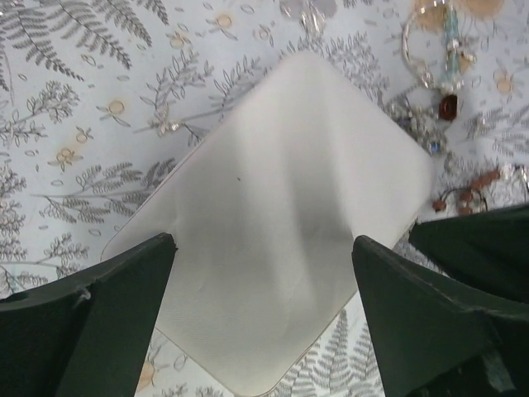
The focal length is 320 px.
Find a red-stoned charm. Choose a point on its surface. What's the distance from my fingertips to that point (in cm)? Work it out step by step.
Where the fingertips would meet: at (258, 243), depth ≈ 14.9 cm
Red-stoned charm: at (449, 103), depth ≈ 21.5 cm
Ahead = object depth − fingertip depth = 21.5 − 14.9 = 6.6 cm
Right of the fingertips ≈ 12.7 cm
Down from the fingertips ≈ -8.5 cm
Distance = √(ahead² + right² + down²) = √(6.6² + 12.7² + (-8.5)²) = 16.6 cm
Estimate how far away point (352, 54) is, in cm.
21.5
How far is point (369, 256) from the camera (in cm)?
12.9
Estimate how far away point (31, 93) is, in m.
0.191
